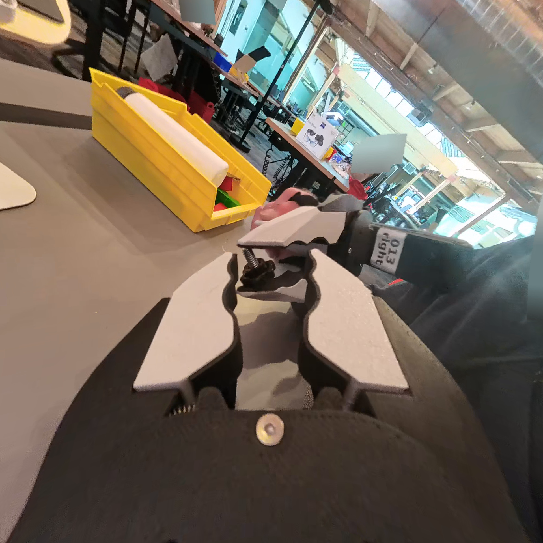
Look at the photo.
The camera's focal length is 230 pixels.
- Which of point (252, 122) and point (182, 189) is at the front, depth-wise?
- Point (182, 189)
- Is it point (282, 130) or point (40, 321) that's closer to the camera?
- Point (40, 321)
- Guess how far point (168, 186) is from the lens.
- 384 mm
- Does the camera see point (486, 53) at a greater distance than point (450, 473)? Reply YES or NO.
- YES
